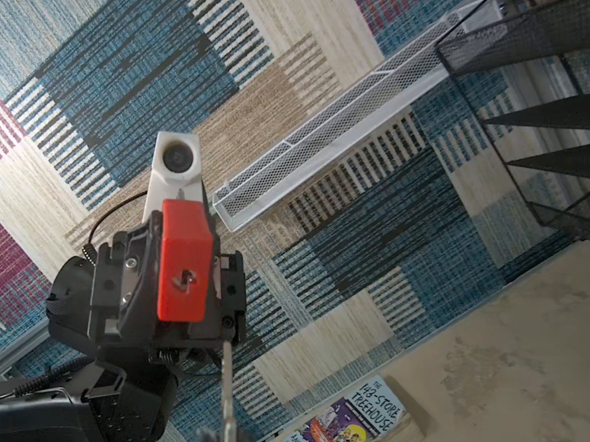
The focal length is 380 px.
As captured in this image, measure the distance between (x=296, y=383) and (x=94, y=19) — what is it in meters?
0.693

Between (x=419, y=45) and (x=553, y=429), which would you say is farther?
(x=419, y=45)

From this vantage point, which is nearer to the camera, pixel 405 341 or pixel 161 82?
pixel 161 82

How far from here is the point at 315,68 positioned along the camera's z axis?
2.071ft

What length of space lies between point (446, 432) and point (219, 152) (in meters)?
0.500

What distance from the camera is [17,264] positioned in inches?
23.67

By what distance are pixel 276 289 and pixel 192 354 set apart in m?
0.463

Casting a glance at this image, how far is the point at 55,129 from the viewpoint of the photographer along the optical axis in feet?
1.879

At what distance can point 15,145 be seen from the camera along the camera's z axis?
1.852 feet

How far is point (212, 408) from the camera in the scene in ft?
2.387

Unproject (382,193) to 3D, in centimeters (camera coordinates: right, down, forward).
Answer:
(14.2, -4.2, 69.1)

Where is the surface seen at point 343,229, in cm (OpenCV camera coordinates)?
(7.8, 1.7, 69.3)

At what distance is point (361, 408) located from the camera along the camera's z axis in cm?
58.8

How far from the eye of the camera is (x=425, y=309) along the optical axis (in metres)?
0.745

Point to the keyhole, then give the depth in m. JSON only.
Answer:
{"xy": [183, 281], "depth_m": 0.153}

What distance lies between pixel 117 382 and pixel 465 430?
440 mm

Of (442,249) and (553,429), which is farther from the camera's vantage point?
(442,249)

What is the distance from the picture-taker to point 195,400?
0.719 metres
